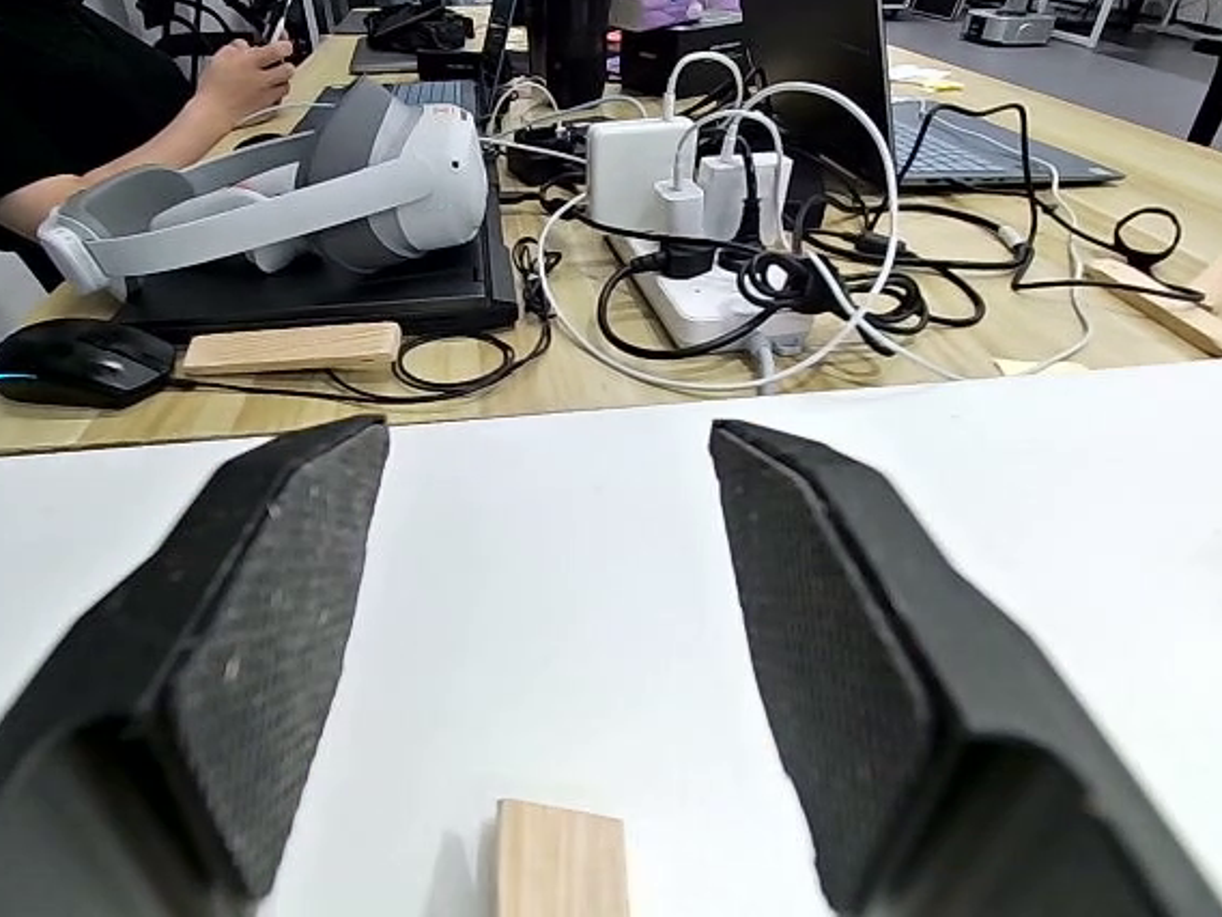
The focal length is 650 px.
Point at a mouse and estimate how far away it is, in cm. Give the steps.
Position in the image: (74, 362)
Opposite edges: (79, 319), (79, 407)
Apparent size = 407 - 319 = 88 px
True size ≈ 5.1 cm
Depth = focal length * true size / apparent size = 650 * 5.1 / 88 = 37.7 cm
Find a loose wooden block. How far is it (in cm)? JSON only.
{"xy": [287, 343], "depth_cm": 36.8}
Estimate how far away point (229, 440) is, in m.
0.323
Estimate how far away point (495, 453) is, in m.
0.308
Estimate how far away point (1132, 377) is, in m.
0.335
